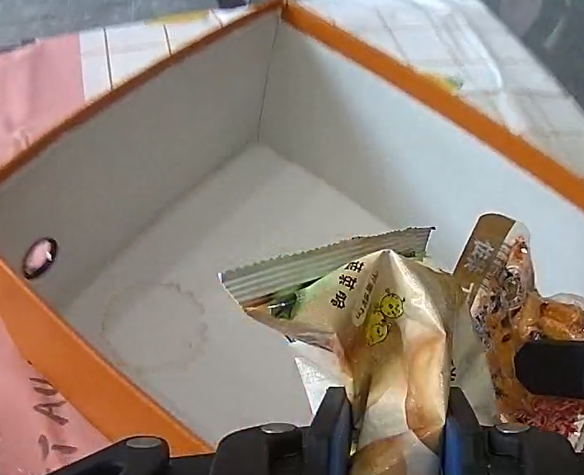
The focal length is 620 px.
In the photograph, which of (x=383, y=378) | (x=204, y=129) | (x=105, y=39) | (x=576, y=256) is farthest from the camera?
(x=105, y=39)

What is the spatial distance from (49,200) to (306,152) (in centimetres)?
18.0

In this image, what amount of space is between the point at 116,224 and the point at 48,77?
0.167 metres

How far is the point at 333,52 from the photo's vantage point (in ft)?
1.036

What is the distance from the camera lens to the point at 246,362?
30.8cm

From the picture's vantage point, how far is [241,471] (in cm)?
8.8

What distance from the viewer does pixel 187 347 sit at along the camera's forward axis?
309mm

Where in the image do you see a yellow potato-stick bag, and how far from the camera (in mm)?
(391, 332), 138 mm

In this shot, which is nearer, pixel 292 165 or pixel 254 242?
pixel 254 242

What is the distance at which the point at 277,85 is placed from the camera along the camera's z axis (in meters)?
0.359

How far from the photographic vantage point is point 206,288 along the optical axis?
12.98 inches

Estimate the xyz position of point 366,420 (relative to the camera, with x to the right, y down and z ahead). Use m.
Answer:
(0.016, 0.040, 0.129)

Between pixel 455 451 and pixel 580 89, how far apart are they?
1345 millimetres

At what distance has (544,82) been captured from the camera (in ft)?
1.695

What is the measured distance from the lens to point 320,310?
0.137m

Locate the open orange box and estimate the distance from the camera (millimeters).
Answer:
(119,390), 185 millimeters

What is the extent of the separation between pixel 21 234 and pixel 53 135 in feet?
0.145

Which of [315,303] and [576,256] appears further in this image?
[576,256]

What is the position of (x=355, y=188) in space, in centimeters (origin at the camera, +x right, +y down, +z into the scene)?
(3.8, -3.0, 37.5)
